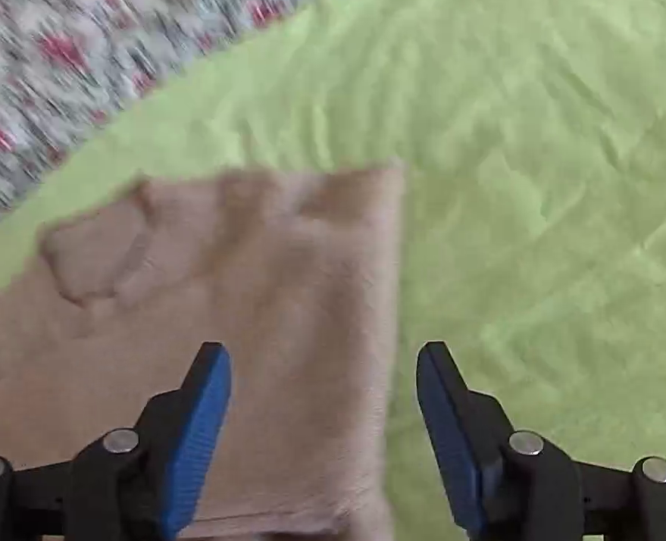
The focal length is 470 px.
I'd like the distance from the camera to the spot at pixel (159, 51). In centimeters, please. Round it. 39 centimeters.
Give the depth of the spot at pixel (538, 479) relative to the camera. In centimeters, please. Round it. 7 centimeters.
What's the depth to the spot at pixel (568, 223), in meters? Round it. 0.18 meters.
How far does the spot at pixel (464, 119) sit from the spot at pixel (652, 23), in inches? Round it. 5 inches.
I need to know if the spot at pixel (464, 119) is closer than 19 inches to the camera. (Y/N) Y.
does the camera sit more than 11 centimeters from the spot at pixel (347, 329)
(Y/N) Y.
